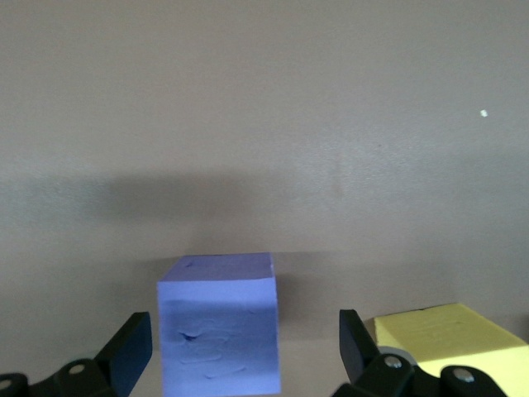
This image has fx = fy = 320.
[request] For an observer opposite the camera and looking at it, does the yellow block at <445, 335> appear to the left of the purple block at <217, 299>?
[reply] yes
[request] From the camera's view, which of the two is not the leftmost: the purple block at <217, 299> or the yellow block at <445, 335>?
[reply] the yellow block
